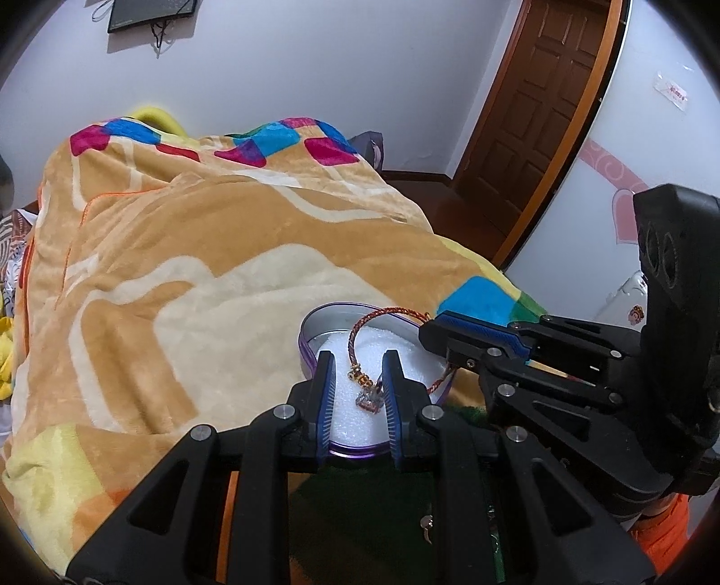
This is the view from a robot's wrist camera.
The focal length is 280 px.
Prompt: Quick one: depth of the point at (206, 430)?
A: 65mm B: 139mm C: 31mm D: 297mm
Response: A

Prompt: Estimate the distance between the camera and the dark wooden door seen at (535, 113).
A: 1244mm B: 2428mm
Response: A

Prompt: Give me the depth of the heart-shaped purple tin seen at (315, 315).
A: 176mm B: 252mm C: 360mm D: 516mm
Response: A

Prompt: What's the camera's distance to the plush tan blanket seen at (189, 279)?
A: 96mm B: 24mm C: 193mm D: 48mm
Response: C

